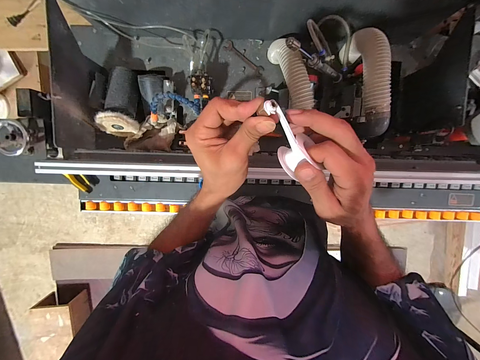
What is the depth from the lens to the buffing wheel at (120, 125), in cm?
58.3
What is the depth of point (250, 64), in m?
0.626
